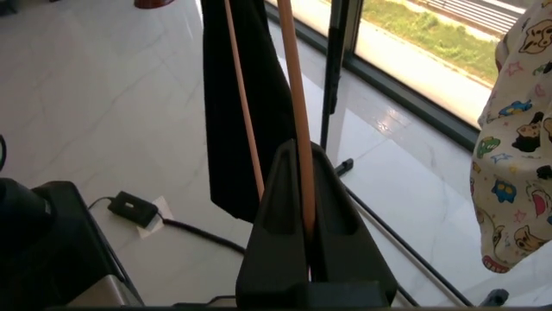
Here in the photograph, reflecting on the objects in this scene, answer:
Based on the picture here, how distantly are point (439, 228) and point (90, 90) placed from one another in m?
1.802

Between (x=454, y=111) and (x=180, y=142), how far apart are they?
1135 mm

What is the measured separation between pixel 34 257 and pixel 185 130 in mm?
968

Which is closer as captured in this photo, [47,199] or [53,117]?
[47,199]

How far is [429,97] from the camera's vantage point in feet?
3.705

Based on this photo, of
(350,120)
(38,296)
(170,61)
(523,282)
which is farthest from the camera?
(170,61)

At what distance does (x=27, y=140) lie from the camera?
1.415m

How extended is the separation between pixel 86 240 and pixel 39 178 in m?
1.191

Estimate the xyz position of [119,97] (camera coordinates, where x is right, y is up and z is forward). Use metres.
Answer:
(-0.825, 0.310, 1.497)

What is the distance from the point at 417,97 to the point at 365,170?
1.362ft

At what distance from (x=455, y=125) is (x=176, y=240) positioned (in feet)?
3.644

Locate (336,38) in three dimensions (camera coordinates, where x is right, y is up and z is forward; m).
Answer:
(0.138, 0.254, 0.611)

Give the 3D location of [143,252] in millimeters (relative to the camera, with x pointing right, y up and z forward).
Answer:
(-479, -359, 1030)

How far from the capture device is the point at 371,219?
918mm

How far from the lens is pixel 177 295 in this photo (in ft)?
3.059

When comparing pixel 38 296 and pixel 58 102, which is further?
pixel 58 102

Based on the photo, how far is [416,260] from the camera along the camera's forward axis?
814 millimetres

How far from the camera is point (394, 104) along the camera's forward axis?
116.5cm

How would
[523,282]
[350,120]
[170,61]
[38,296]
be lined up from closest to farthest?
[38,296]
[523,282]
[350,120]
[170,61]

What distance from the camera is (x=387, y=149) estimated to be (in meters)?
1.037

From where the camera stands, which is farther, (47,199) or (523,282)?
(523,282)

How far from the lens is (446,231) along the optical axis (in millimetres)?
833

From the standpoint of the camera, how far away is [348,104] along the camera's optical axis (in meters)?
1.193
